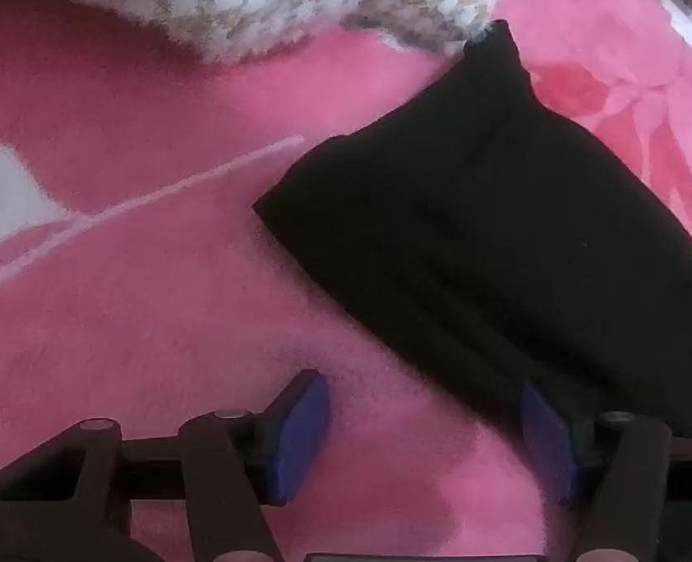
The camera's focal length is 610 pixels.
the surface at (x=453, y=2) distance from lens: 22.2 cm
